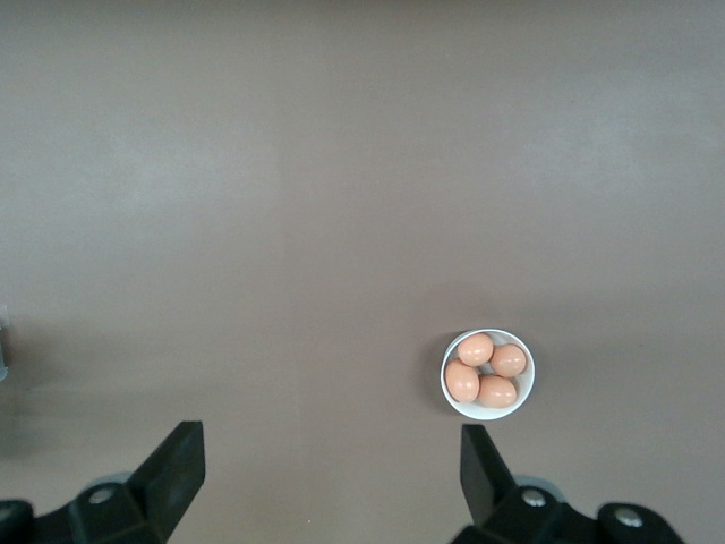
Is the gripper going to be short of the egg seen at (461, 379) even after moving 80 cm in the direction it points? no
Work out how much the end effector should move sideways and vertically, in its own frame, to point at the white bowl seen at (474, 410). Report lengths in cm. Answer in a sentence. In the gripper's own frame, pointing the fingers straight at the white bowl seen at (474, 410) calls for a shift of 15.2 cm to the right and 15.9 cm down.
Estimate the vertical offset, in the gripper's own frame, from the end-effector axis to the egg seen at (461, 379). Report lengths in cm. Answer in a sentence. The TCP, moving up or down in the end effector's frame to center on the egg seen at (461, 379), needs to go 11.5 cm down.
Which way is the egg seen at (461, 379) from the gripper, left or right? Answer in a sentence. Measured against the claw, the egg seen at (461, 379) lies right.
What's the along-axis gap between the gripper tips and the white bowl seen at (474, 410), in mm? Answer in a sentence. Counting only the direction the gripper points, the white bowl seen at (474, 410) is ahead of the jaw tips by 374 mm.
